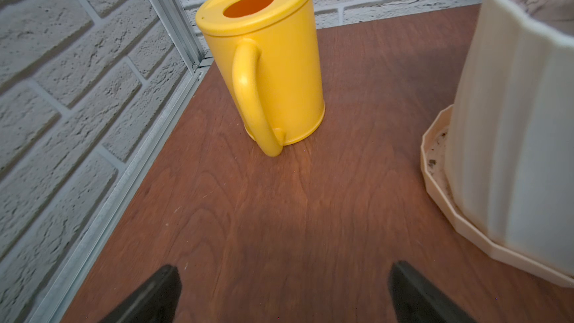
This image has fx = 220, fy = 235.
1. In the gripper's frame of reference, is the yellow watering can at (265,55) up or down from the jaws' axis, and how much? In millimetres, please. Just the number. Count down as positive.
-66
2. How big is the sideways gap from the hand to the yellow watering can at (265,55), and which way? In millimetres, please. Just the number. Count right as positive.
-17
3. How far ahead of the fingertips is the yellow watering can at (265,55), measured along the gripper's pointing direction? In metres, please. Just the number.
0.130
